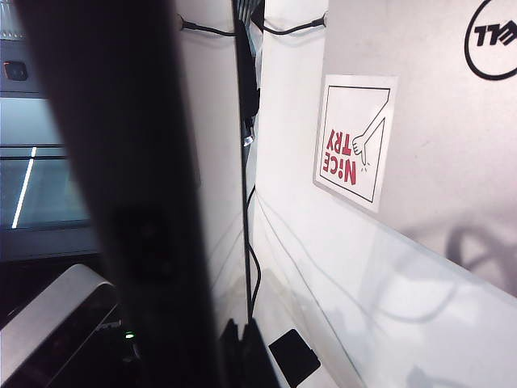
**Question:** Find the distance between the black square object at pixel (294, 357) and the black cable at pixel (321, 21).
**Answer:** about 0.366m

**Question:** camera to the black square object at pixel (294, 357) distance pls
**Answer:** about 0.438m

